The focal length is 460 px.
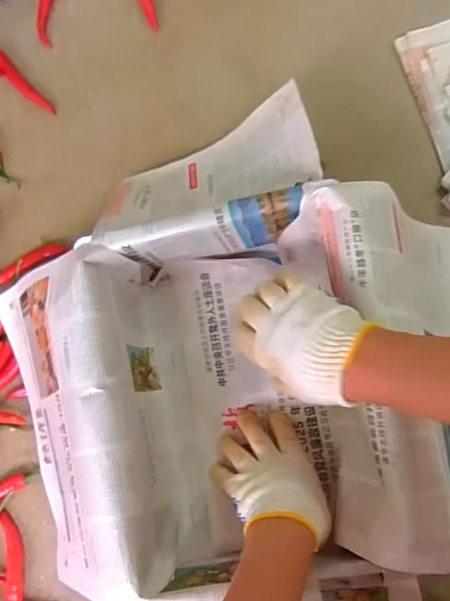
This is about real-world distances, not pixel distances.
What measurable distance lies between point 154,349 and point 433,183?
1.389 ft

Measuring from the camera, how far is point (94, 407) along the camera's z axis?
47.8 cm

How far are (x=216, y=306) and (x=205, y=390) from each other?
110mm

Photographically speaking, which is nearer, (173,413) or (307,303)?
(307,303)

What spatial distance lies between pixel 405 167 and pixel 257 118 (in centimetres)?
20.5

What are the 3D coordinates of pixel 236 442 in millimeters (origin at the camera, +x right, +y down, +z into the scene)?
(15, 177, 557)

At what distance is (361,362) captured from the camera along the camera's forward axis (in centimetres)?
36.5

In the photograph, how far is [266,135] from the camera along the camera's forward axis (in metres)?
0.60

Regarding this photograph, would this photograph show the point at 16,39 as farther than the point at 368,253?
Yes

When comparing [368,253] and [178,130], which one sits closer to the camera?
[368,253]

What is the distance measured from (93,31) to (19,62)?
0.392 ft

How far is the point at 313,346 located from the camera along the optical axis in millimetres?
401

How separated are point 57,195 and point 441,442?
0.62m

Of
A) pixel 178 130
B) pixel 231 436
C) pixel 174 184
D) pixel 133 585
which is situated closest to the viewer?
pixel 133 585

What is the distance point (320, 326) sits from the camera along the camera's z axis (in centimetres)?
40.3

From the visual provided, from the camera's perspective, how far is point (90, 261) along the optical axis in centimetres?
51.7

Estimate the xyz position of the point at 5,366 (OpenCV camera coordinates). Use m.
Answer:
(-0.298, 0.094, 0.656)

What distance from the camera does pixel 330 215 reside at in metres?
0.48

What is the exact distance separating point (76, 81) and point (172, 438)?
0.54 metres

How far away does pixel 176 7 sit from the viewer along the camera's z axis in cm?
73.6

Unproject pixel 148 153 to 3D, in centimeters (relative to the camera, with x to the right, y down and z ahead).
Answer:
(-10.6, -20.6, 72.2)

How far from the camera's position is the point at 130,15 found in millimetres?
752

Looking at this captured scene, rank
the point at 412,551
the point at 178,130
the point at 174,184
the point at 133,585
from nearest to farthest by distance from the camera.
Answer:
the point at 412,551 → the point at 133,585 → the point at 174,184 → the point at 178,130
